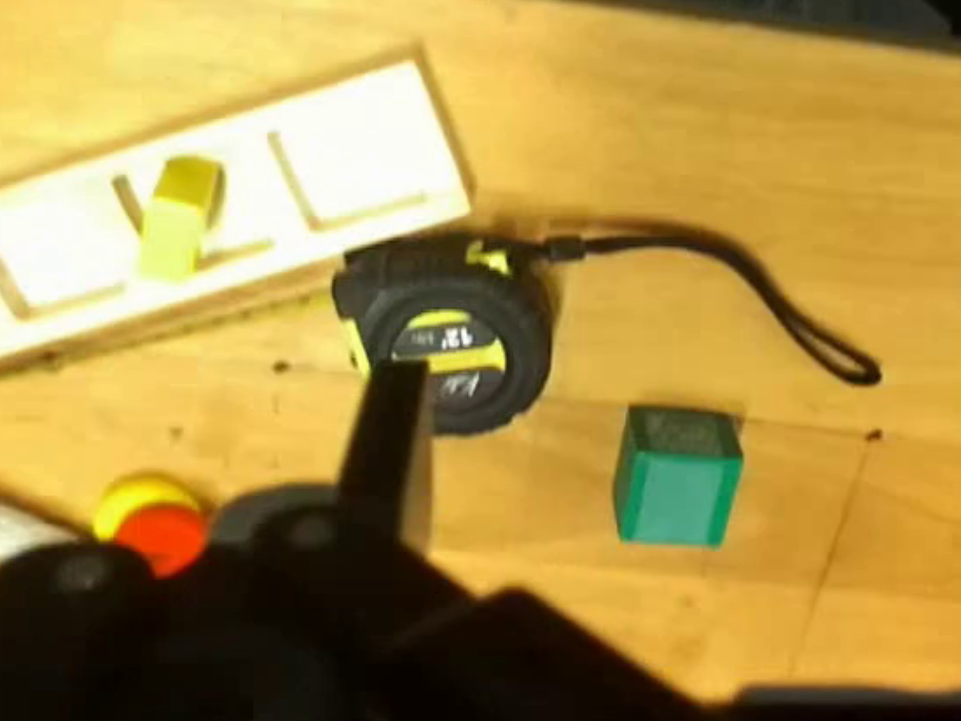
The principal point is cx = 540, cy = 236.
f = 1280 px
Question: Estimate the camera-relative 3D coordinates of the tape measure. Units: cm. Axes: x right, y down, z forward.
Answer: [-2.6, 3.0, 39.6]

